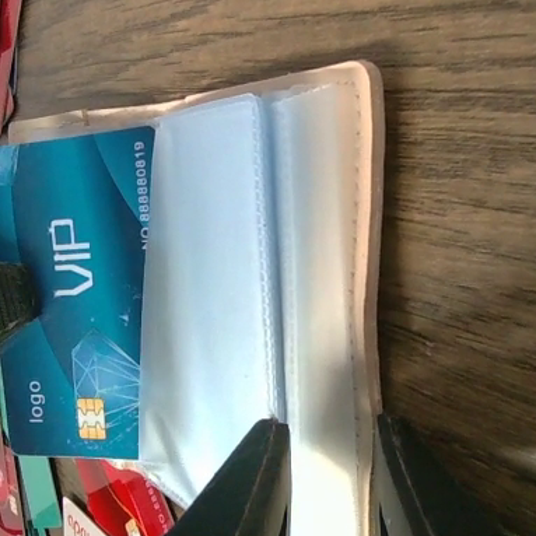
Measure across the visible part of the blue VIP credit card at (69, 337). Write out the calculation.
Real size ≈ 8.4 cm
Edges: (69, 139), (69, 455)
Size in pixels = 455 − 139 = 316 px
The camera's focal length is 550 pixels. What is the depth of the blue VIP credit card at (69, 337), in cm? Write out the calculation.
Distance from the camera = focal length × real size / size in pixels = 550 × 8.4 / 316 = 14.6 cm
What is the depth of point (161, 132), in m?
0.12
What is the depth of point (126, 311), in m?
0.14
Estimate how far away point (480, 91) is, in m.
0.08
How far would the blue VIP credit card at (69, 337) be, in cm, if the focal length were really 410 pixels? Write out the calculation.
Distance from the camera = focal length × real size / size in pixels = 410 × 8.4 / 316 = 10.9 cm
